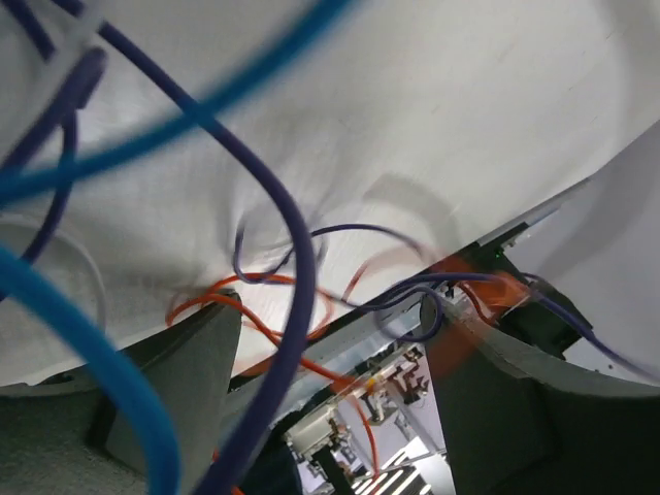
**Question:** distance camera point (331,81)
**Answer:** Around 3.1 inches.

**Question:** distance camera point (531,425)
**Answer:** Around 2.6 inches.

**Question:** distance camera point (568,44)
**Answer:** Around 5.1 inches.

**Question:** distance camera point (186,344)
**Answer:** Around 3.8 inches.

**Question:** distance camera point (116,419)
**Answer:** Around 2.6 inches.

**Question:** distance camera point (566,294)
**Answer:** Around 30.6 inches.

